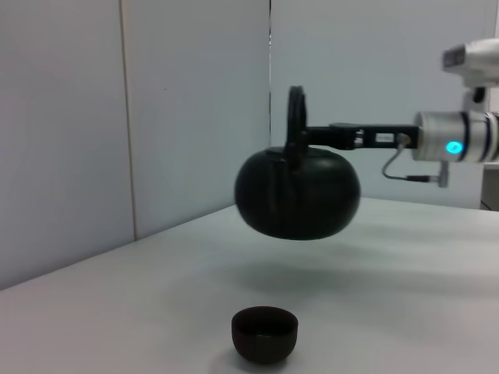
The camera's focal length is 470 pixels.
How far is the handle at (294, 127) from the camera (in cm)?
44.5
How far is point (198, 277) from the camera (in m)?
0.53
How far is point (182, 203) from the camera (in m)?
0.75
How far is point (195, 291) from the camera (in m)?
0.49
